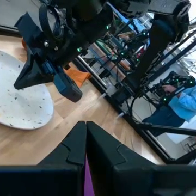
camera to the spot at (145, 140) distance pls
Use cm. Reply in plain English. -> From where the picture was taken, the spot at (145, 140) is about 74 centimetres away.
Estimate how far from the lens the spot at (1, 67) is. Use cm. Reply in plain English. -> The range from the camera to the spot at (1, 67) is 33 centimetres.
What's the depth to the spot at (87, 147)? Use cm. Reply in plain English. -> The camera is separated from the spot at (87, 147) by 9 centimetres.
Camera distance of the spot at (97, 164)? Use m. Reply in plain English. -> The distance from the camera to the spot at (97, 164) is 0.08 metres.
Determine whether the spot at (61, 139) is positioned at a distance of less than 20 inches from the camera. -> yes
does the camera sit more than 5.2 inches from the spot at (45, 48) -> yes
